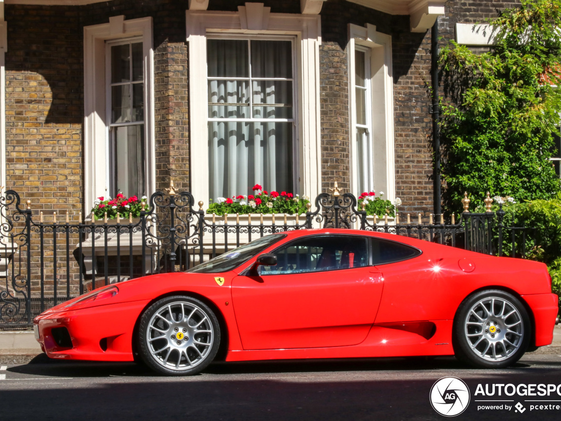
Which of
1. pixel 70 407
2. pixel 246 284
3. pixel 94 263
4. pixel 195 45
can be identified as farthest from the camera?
pixel 195 45

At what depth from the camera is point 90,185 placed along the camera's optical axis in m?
11.7

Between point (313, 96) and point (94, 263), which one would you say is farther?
point (313, 96)

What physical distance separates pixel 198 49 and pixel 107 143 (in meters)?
2.16

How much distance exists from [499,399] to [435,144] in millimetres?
7896

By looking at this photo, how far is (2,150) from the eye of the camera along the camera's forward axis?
11.6 m

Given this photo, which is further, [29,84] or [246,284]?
[29,84]

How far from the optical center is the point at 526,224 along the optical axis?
448 inches

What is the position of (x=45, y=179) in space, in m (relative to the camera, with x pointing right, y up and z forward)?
(-3.71, 0.48, 11.66)

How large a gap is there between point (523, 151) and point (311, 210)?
4157mm

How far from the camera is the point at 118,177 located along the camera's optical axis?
1193 centimetres

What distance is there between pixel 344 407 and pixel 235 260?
2.26 meters

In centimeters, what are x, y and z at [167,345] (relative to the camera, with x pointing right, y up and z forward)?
(-97, -116, 637)

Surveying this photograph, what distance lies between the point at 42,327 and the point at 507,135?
9073 mm

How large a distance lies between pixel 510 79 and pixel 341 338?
26.6 ft

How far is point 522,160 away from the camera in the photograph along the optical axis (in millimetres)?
12869

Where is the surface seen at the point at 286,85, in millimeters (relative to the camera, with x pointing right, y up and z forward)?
(94, 1995, 11847)

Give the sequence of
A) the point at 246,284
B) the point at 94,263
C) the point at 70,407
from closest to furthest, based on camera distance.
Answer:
1. the point at 70,407
2. the point at 246,284
3. the point at 94,263

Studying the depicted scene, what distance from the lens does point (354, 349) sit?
21.7ft

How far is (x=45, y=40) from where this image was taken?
11.7m

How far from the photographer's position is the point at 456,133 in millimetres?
12936

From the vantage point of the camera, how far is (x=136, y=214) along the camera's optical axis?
11277 millimetres

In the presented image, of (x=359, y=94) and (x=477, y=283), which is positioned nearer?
(x=477, y=283)
